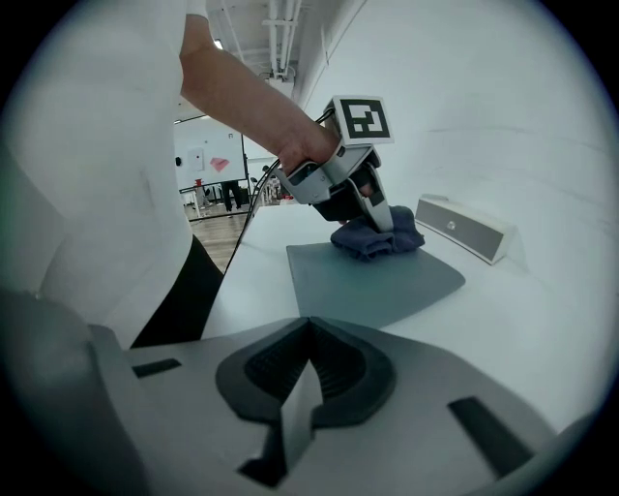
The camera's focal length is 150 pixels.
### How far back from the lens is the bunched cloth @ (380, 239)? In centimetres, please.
19.4 cm

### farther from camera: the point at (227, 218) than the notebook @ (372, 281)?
Yes

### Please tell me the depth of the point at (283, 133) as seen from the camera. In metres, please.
0.149 m

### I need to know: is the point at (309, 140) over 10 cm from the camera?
Yes

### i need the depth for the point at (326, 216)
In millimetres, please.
241 mm

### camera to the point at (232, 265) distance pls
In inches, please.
7.8 in

